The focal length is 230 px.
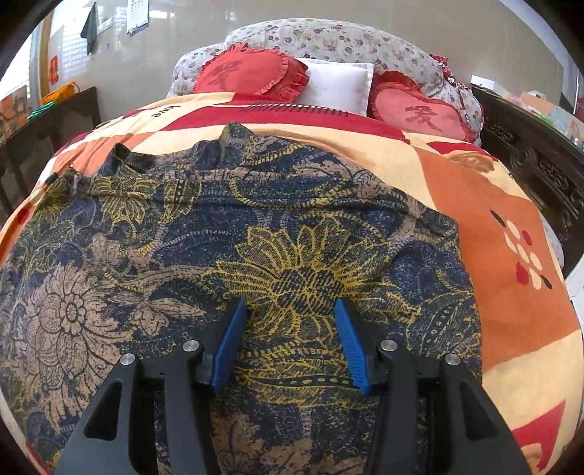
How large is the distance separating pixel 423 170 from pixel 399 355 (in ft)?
0.602

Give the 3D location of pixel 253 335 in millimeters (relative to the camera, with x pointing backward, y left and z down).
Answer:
(-103, 19, 44)

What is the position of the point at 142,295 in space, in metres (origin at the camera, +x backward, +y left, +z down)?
(-0.114, 0.092, 0.031)

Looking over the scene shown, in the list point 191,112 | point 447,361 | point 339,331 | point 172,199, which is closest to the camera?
point 447,361

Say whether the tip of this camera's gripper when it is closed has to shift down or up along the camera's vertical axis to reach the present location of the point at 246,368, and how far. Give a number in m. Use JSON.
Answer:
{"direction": "down", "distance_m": 0.020}

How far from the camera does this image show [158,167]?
0.166 metres

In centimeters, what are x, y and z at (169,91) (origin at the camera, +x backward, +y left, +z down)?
(-70.2, 53.9, -67.2)

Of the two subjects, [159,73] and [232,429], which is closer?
[232,429]

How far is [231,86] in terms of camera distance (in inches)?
19.95

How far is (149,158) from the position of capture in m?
0.173

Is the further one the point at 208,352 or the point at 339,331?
the point at 339,331

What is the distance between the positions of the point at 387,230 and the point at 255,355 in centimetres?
10.1

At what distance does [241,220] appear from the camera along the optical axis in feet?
0.445

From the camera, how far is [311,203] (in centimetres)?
13.3

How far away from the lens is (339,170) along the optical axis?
0.141 metres

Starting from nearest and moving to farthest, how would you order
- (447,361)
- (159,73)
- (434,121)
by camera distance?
1. (447,361)
2. (434,121)
3. (159,73)

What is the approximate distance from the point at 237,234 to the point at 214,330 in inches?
2.58

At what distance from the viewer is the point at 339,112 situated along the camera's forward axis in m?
0.287

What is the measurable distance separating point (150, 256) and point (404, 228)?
0.166 m

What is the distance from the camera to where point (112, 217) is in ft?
0.482

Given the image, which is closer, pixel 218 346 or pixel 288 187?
pixel 218 346

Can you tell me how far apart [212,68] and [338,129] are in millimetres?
660

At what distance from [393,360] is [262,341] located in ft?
0.201

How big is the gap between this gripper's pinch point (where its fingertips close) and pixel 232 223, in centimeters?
6.3

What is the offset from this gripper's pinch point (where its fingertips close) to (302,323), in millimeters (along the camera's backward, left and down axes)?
(21, -4, 2)

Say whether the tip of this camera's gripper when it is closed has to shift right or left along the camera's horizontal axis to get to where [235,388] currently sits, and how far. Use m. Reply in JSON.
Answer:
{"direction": "left", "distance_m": 0.026}

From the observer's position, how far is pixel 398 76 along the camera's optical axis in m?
0.575
